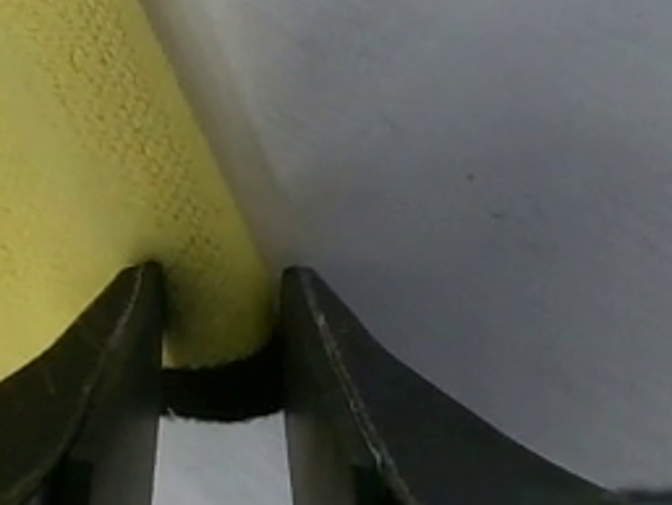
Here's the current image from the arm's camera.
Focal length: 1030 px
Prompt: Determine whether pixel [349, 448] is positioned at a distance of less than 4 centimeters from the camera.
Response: No.

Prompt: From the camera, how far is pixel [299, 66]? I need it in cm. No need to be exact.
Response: I'd estimate 13 centimeters.

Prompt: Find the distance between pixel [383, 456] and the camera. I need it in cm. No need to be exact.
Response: 8 centimeters or so.

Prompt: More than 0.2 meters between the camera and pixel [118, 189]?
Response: No.

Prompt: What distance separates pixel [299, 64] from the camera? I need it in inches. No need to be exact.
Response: Its depth is about 5 inches.

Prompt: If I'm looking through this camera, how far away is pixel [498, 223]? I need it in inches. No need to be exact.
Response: Its depth is about 5 inches.

